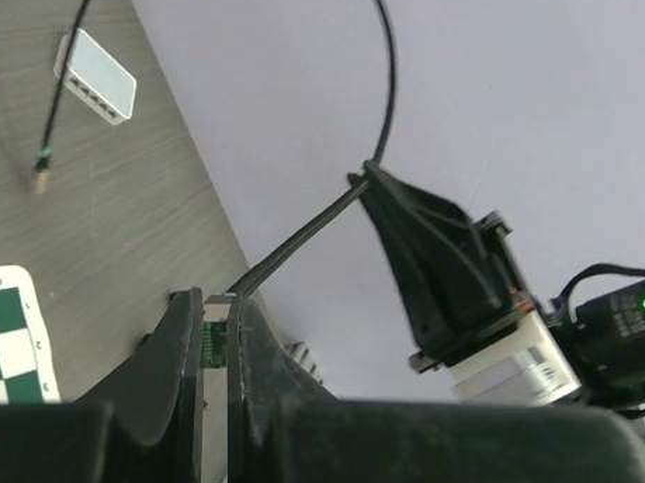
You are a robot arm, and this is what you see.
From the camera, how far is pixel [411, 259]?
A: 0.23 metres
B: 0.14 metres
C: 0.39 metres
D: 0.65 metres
C
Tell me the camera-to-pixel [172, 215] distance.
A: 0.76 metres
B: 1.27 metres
A
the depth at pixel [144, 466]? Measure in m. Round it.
0.05 metres
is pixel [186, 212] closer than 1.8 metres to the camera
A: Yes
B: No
A
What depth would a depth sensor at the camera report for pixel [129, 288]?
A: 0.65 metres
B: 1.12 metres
A
